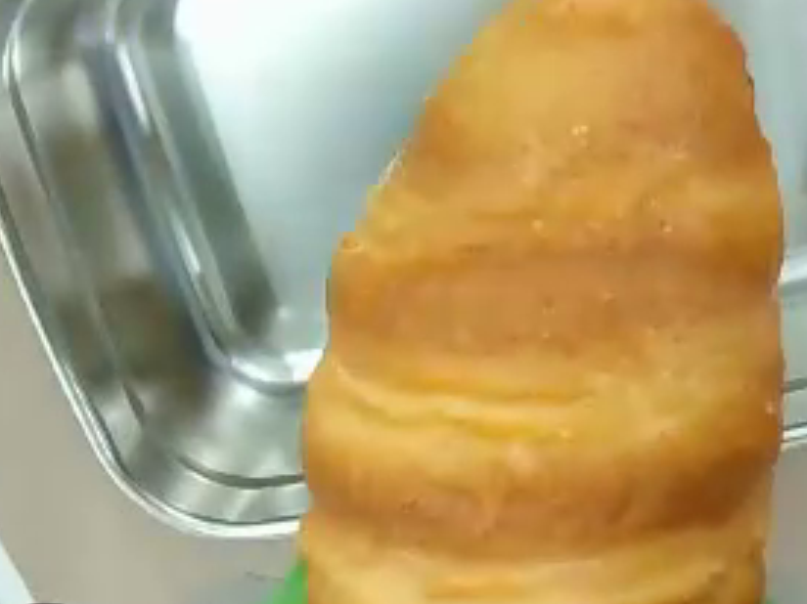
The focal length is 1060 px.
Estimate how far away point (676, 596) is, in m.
0.10
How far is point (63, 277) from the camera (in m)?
0.20
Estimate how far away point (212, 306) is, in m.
0.24
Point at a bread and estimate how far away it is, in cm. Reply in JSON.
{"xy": [541, 420], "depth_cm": 9.6}
